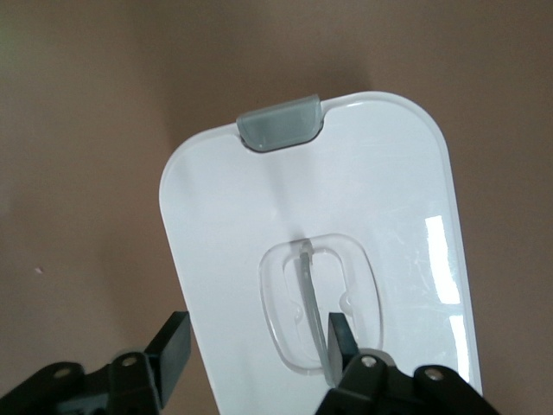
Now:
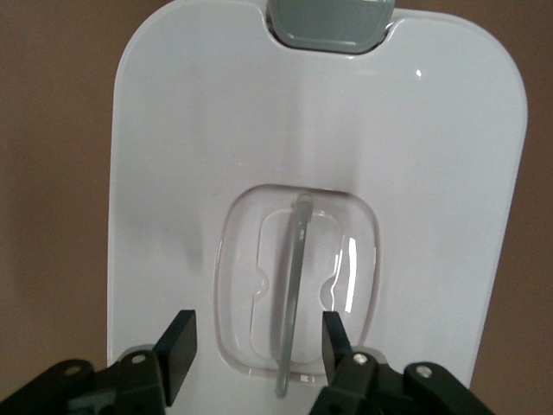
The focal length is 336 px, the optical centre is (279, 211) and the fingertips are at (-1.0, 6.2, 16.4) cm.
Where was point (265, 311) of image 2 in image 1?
[306, 328]
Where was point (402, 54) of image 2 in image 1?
[338, 132]
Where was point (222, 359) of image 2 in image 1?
[286, 367]
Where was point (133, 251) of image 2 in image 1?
[206, 311]
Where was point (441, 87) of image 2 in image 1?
[373, 145]
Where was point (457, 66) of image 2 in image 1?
[379, 127]
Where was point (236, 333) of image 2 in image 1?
[291, 347]
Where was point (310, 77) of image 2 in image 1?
[282, 166]
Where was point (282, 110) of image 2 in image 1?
[271, 193]
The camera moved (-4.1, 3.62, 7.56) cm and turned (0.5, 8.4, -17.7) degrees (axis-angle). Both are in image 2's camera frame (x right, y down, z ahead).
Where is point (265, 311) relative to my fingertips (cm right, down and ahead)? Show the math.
In image 1: (306, 328)
Lens distortion: small
Without the rotation = (306, 328) rotated by (-0.5, -8.4, 17.7) degrees = (220, 327)
Parallax in x = 220 - 265 = -45 px
Pixels from centre = 220 - 279 = -59 px
Depth = (focal length * move right - pixels from centre * move ahead) / parallax = (336 * (-4.1) - (-59) * 7.56) / (-45) = (-1377.6 - (-446.04)) / (-45) = -931.56 / (-45) = 20.7 cm
Right of the camera = (x - centre x) * depth / focal length = (265 - 279) * 20.7 / 336 = -0.9 cm
Down from the camera = (y - centre y) * depth / focal length = (311 - 211) * 20.7 / 336 = 6.2 cm
From the fingertips = (right, down, depth) - fingertips = (-0.9, 6.2, 20.7) - (-1.0, 6.2, 16.4) = (0.1, 0.0, 4.3) cm
Would closing now pinch that exact spot? no
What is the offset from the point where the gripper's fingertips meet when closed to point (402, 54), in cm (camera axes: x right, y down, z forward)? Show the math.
In image 1: (338, 132)
Lens distortion: small
Without the rotation = (338, 132) rotated by (-0.5, -8.4, 17.7) degrees = (309, 150)
Parallax in y = 150 - 54 = 96 px
Pixels from centre = 150 - 211 = -61 px
Depth = (focal length * move down - pixels from centre * move ahead) / parallax = (336 * 3.62 - (-61) * 7.56) / 96 = (1216.32 - (-461.16)) / 96 = 1677.48 / 96 = 17.5 cm
Right of the camera = (x - centre x) * depth / focal length = (402 - 279) * 17.5 / 336 = 6.4 cm
Down from the camera = (y - centre y) * depth / focal length = (54 - 211) * 17.5 / 336 = -8.2 cm
From the fingertips = (right, down, depth) - fingertips = (6.4, -8.2, 17.5) - (-1.0, 6.2, 16.4) = (7.4, -14.4, 1.1) cm
Would closing now pinch that exact spot? no
